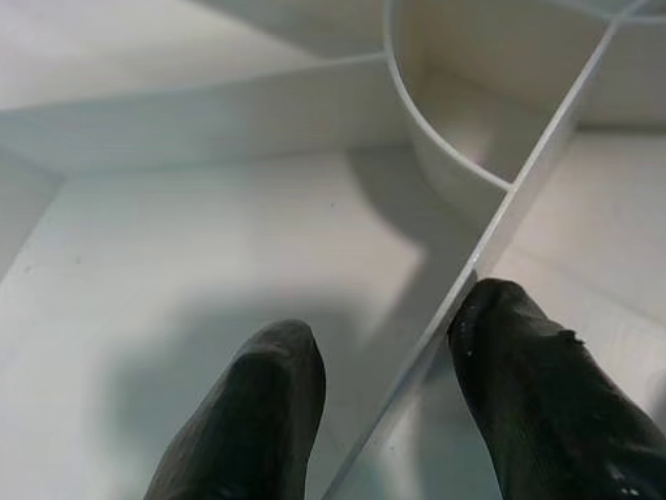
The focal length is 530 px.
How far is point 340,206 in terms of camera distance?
144 mm

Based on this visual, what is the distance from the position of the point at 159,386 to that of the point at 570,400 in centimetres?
11.6

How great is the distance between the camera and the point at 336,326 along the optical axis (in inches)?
5.23

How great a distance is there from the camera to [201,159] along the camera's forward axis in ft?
0.555

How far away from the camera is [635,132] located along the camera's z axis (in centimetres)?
11.6

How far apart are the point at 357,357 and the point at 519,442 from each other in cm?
6.1

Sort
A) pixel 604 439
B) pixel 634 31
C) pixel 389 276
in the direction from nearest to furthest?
pixel 604 439, pixel 634 31, pixel 389 276

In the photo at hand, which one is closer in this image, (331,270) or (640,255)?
(640,255)

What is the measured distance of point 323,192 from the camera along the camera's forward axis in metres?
0.148

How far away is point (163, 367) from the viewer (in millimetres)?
150

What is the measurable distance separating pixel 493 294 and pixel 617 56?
0.051m

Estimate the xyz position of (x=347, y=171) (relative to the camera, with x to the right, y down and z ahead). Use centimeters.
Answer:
(0.4, -2.2, 14.6)

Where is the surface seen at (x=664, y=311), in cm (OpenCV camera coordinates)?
(6.6, 1.2, 10.4)

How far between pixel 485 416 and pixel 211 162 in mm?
118

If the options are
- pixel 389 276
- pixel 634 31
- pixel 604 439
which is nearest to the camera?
pixel 604 439

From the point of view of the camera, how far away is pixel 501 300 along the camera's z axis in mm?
87

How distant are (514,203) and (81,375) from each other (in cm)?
13.7

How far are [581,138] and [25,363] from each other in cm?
18.4

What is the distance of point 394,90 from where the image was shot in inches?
4.85

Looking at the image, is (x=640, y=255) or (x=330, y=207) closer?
(x=640, y=255)

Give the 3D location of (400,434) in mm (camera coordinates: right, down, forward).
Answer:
(14, 38, 107)

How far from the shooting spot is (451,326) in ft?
0.317
